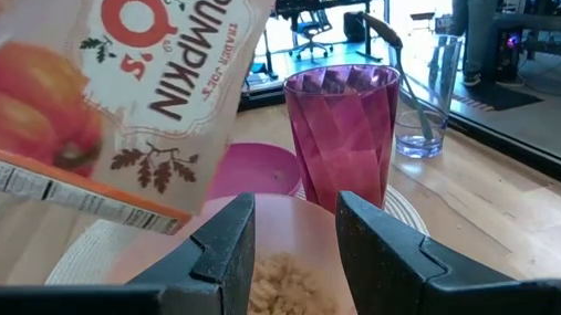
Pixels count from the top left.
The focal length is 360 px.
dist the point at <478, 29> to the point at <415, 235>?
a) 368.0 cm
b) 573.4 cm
a
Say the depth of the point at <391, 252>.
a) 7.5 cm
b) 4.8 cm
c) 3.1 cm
a
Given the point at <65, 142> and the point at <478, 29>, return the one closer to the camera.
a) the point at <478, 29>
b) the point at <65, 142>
b
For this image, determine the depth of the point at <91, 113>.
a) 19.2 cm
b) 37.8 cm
a
